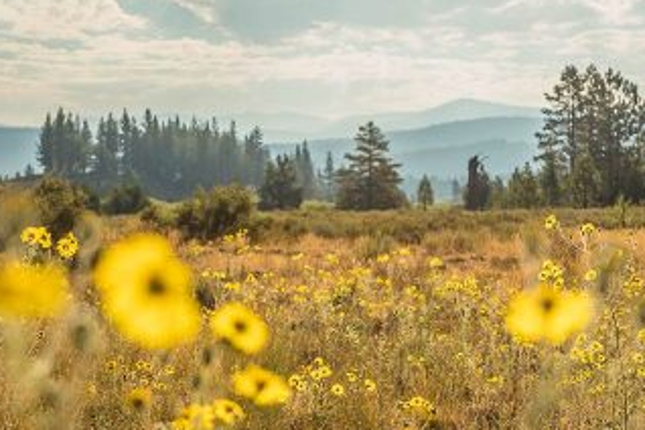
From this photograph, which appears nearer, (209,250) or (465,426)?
(465,426)

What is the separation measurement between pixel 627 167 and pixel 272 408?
5594cm

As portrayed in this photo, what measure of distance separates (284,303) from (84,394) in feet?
12.0

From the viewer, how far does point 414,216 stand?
2208cm

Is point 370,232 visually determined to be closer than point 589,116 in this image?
Yes

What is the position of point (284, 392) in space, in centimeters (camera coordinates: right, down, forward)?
(-9, 45, 183)

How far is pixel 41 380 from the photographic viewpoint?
6.05ft

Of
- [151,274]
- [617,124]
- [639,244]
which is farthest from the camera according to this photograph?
[617,124]

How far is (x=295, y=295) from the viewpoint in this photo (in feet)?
26.2

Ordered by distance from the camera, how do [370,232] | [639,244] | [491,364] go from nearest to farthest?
[491,364], [639,244], [370,232]

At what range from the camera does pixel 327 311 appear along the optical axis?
262 inches

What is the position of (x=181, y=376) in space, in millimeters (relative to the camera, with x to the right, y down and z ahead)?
(-979, 1130, 5104)

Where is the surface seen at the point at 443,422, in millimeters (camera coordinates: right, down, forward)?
(810, 1385, 4739)

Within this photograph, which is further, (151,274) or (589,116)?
(589,116)

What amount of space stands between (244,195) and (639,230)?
32.2ft

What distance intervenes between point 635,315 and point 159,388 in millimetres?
2931

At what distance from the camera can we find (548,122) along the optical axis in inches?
2534

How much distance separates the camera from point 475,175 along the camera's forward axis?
169 ft

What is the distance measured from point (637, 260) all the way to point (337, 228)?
8.57m

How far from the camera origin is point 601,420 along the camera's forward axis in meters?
4.07

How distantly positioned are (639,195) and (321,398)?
52.9m

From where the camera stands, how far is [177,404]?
4.18m

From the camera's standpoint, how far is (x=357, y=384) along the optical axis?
491 centimetres
